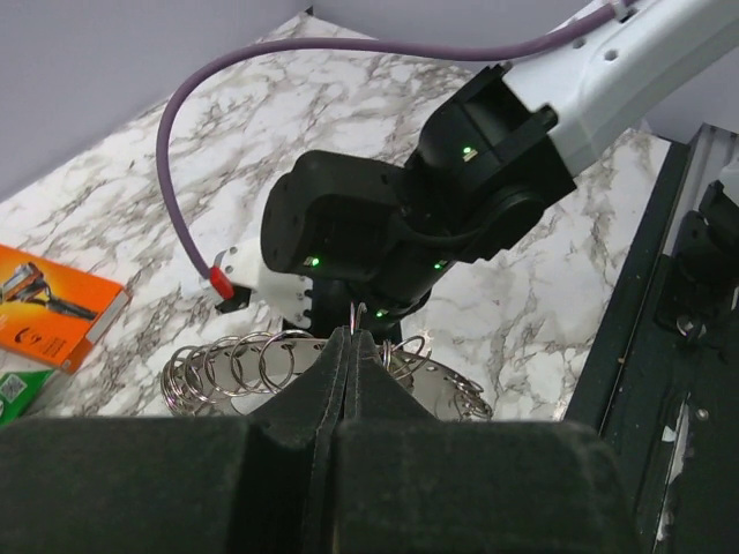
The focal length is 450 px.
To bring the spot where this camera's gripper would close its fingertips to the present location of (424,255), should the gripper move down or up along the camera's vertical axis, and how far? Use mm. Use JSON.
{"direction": "up", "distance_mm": 34}

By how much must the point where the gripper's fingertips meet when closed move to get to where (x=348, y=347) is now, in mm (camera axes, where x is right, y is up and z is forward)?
(0, 1, -25)

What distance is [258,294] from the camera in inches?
12.53

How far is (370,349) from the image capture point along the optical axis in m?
0.122

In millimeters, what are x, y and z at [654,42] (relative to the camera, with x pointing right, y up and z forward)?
(127, 108, 201)

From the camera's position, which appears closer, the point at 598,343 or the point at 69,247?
the point at 598,343

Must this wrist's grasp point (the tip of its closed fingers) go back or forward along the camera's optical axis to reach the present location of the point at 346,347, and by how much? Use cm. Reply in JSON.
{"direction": "back", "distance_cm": 2.5}

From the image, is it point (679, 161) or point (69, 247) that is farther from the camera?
point (679, 161)

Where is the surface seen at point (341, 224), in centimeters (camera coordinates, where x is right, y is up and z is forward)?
(-1.6, 3.0, 23.7)

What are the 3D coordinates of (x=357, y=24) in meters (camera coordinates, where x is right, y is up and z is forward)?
(-0.030, 0.511, 0.890)

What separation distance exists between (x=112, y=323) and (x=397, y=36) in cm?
71.9

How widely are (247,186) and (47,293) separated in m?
0.260

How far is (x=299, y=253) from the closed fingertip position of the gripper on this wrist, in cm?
10.0

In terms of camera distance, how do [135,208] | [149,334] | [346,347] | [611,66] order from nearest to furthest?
[346,347]
[611,66]
[149,334]
[135,208]

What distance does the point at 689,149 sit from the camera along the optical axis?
0.685 m

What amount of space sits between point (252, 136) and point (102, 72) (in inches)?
8.46

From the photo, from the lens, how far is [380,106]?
71.2 centimetres

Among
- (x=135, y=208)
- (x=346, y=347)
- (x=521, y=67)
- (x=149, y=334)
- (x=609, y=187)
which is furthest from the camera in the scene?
(x=609, y=187)

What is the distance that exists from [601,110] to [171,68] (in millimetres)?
696

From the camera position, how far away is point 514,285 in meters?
0.520

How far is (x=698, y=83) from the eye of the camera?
26.06 inches

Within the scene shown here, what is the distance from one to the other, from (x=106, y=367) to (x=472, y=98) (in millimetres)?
426

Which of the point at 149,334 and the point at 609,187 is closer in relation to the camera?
the point at 149,334

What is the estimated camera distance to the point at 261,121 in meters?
0.683

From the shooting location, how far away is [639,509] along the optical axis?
0.388 metres

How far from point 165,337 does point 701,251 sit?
592 mm

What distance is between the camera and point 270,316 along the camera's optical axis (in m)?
0.489
